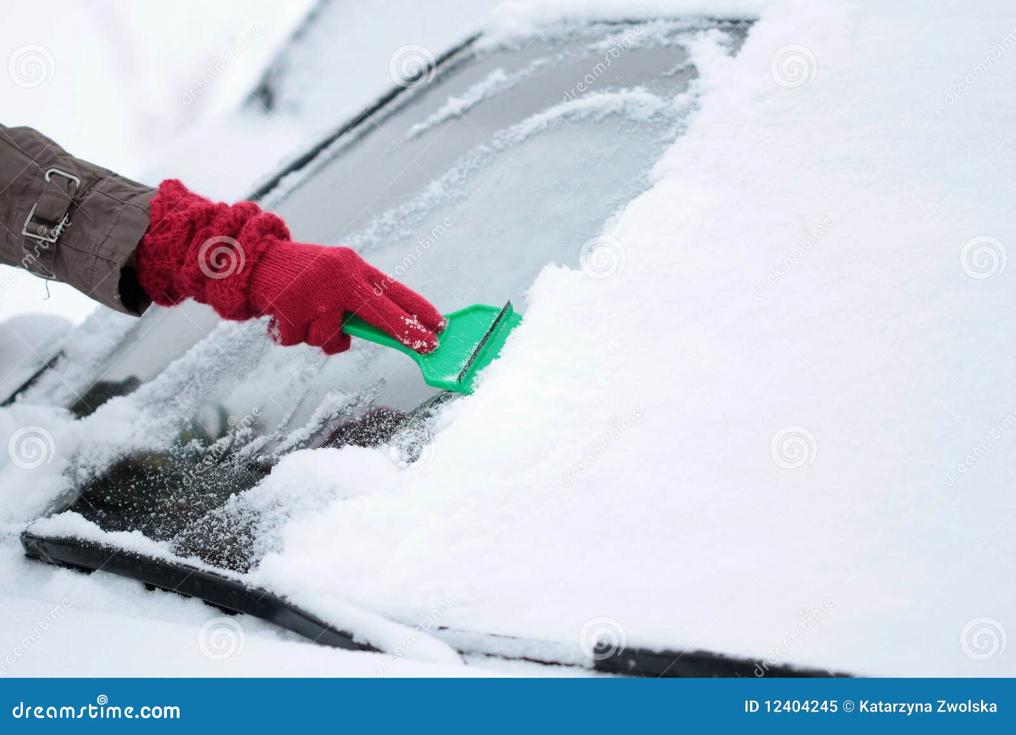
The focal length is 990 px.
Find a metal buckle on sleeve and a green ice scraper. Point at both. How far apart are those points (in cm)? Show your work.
Metal buckle on sleeve: pixel (42, 228), depth ≈ 73.6 cm
Green ice scraper: pixel (454, 343), depth ≈ 74.8 cm
Gap in the image plane ≈ 31.6 cm
Depth gap = 74.8 - 73.6 = 1.2 cm
Total distance = √(gap in the image plane² + depth gap²) = √(31.6² + 1.2²) = 31.6 cm
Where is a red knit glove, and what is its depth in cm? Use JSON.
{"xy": [272, 274], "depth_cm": 72.8}
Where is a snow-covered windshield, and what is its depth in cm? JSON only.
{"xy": [416, 223], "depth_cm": 89.0}
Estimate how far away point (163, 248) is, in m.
0.727
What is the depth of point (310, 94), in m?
1.134
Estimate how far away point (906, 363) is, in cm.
64.7
